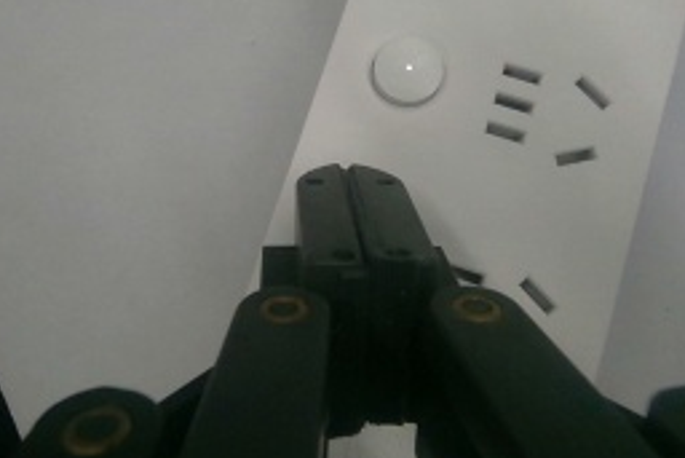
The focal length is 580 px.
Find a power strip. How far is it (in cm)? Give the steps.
Position in the image: (493, 87)
Edges: (337, 34), (659, 116)
Span in pixels = sqrt((659 - 337)^2 + (116 - 34)^2) = 332 px
Real span: about 6.6 cm
Distance from the camera = focal length * real span / span in pixels = 580 * 6.6 / 332 = 11.5 cm
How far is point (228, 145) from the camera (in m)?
0.152
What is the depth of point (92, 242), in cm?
14.9
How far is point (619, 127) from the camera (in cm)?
11.5
